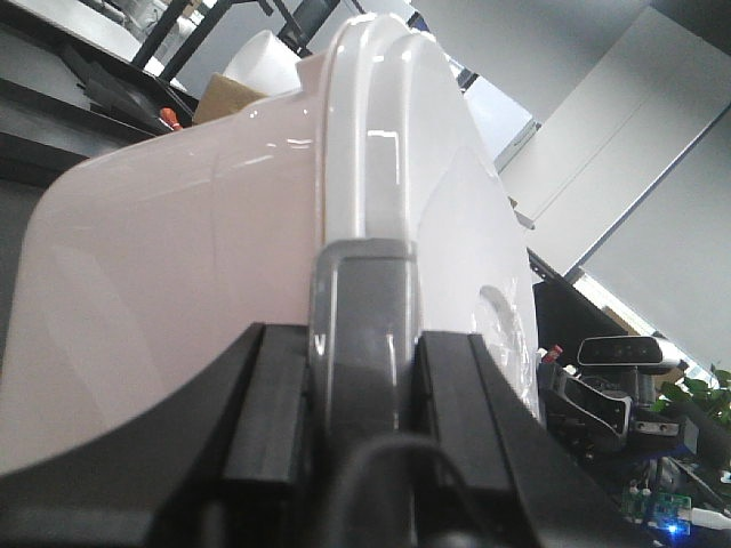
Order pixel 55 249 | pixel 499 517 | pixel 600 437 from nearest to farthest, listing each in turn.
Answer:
pixel 499 517 < pixel 55 249 < pixel 600 437

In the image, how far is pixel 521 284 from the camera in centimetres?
23.9

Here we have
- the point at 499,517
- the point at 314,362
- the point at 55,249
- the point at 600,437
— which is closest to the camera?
the point at 499,517

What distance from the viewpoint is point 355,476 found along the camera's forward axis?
89mm

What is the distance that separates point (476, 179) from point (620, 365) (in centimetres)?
31.2

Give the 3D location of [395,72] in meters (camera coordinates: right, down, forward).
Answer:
(0.011, -0.042, 0.132)

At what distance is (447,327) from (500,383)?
0.067m

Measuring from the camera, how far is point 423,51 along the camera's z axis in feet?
0.478

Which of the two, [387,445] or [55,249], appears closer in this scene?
[387,445]

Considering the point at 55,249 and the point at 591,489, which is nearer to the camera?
the point at 591,489

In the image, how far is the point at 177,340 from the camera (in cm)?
14.7

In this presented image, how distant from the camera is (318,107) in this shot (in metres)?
0.129

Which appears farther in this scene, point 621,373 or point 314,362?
point 621,373

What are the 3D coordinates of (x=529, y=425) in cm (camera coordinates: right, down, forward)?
(2.7, 2.6, 8.4)

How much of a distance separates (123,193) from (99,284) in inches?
1.05

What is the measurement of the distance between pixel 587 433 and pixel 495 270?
256 mm

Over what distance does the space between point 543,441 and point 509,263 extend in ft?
0.504

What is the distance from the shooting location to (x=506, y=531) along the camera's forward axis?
2.62 inches

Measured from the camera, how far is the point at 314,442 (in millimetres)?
91

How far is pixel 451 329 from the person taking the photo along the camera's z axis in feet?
0.536

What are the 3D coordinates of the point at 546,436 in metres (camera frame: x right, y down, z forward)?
(0.029, 0.027, 0.082)

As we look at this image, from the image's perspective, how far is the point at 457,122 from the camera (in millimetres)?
181

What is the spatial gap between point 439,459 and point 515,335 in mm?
143
